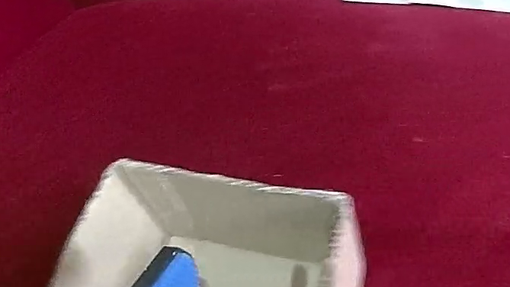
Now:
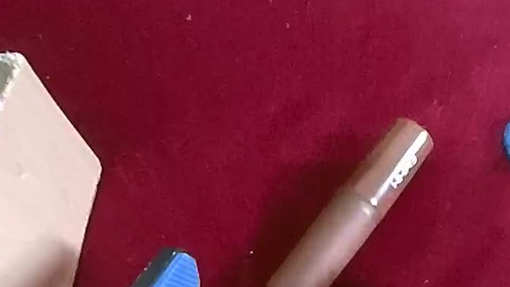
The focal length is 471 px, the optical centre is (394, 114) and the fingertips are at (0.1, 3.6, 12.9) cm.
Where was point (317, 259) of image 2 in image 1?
out of view
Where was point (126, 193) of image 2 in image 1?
[389, 285]
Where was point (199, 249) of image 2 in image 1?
out of view
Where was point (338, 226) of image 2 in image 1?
out of view
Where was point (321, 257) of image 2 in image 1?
out of view
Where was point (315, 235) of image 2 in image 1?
out of view
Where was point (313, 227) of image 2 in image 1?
out of view
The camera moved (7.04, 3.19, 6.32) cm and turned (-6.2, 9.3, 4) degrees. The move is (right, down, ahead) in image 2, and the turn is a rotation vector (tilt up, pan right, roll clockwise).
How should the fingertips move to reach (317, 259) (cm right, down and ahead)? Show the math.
Same point in image 1: out of view, so can't triangulate
Estimated depth: about 13.7 cm
Right of the camera: about -2.3 cm
Down from the camera: about 4.4 cm
Offset = (right, down, depth) - fingertips = (-2.3, 4.4, 13.7) - (0.1, 3.6, 12.9) = (-2.4, 0.8, 0.8) cm
Is that point where the fingertips would close? maybe
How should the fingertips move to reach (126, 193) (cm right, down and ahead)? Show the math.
Same point in image 1: (389, 285)
Lens distortion: too large to triangulate
Estimated depth: about 16.2 cm
Right of the camera: about -10.6 cm
Down from the camera: about 3.1 cm
Offset = (right, down, depth) - fingertips = (-10.6, 3.1, 16.2) - (0.1, 3.6, 12.9) = (-10.7, -0.5, 3.3) cm
Is that point where the fingertips would close? no
